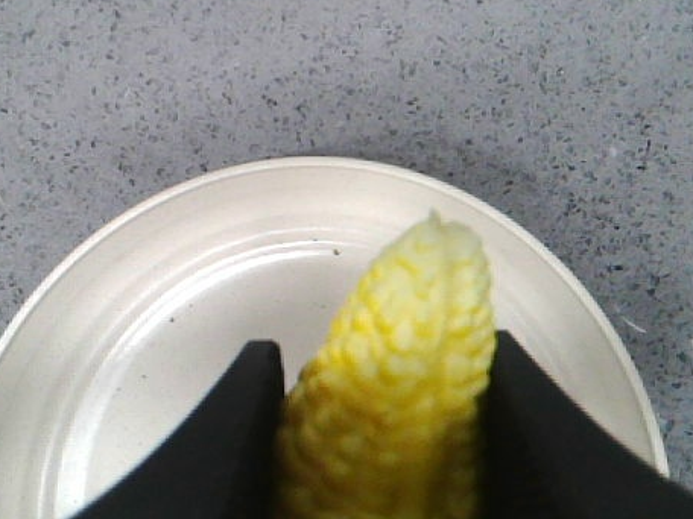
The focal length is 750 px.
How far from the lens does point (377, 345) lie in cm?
10.0

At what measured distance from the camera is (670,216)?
25.1 centimetres

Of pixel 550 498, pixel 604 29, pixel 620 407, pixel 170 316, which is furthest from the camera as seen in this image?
pixel 604 29

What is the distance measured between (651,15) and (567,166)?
66 millimetres

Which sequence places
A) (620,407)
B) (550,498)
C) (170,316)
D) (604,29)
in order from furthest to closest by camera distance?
(604,29) > (170,316) > (620,407) > (550,498)

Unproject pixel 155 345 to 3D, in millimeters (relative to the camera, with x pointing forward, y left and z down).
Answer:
(240, 59, 26)

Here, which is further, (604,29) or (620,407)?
(604,29)

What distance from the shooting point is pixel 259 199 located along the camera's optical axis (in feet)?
0.776

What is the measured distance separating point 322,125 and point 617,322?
118mm

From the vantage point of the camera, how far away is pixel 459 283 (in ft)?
0.344

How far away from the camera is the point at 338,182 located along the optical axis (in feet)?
0.767

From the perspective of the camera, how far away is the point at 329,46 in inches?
10.25

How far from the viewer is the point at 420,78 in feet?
0.846

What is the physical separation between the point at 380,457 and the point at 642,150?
19.6 centimetres

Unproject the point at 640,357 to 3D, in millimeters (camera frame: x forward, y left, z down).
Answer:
(245, -95, 32)

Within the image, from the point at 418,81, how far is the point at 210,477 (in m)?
0.200

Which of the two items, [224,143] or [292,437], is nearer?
[292,437]

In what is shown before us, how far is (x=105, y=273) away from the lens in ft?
0.761

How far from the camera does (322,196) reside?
9.31 inches

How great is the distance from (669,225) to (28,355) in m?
0.206

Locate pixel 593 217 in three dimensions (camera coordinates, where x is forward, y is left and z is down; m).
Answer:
(0.251, -0.083, -0.014)

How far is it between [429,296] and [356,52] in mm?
175
